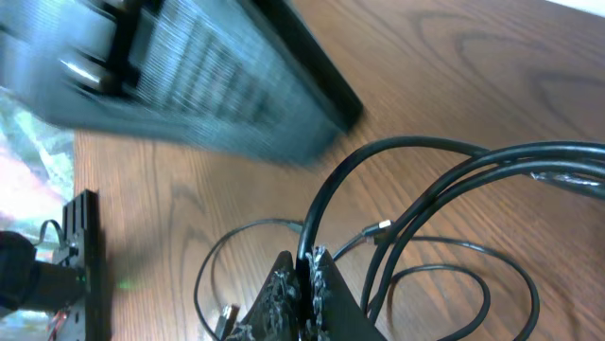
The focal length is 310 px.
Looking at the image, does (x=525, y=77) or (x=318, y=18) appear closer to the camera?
(x=525, y=77)

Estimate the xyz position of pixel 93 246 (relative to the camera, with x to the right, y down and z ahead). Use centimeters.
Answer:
(-34.1, 12.8, 50.3)

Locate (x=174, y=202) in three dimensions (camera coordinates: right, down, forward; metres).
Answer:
(-0.201, 0.053, 0.491)

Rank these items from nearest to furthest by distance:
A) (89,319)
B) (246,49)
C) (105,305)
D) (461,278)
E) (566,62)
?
(246,49)
(461,278)
(566,62)
(89,319)
(105,305)

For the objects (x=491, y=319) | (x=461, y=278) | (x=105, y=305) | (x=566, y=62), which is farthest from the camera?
(x=105, y=305)

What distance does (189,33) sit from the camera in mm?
78

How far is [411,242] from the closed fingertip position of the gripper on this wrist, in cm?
24.9

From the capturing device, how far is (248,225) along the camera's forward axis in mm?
409

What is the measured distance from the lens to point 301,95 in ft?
0.25

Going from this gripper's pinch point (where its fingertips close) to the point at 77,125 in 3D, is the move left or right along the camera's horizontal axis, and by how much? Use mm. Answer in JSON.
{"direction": "left", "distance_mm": 62}

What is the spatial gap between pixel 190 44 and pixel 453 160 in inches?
12.79

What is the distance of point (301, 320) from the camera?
61 millimetres

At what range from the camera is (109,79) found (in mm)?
83

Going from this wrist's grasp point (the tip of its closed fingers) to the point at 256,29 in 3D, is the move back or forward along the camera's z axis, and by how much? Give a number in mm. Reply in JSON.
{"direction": "back", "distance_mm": 22}

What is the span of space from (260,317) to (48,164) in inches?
42.87

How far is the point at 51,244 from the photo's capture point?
0.52 metres

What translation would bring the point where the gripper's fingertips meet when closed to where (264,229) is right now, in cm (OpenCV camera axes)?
(-4.5, 4.3, 30.0)

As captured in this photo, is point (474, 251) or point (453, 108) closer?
point (474, 251)

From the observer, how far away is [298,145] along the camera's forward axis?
0.08 metres

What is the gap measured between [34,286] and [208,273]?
22.1cm

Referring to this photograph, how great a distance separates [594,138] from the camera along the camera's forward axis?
28.9 cm

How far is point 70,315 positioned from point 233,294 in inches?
10.02

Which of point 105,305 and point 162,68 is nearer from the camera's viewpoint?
point 162,68

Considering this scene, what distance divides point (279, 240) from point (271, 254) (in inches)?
0.75

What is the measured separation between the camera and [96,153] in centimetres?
67.4

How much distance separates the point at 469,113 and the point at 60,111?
1.250 ft

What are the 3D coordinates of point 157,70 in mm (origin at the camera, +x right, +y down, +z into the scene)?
(-39, -27, 83)
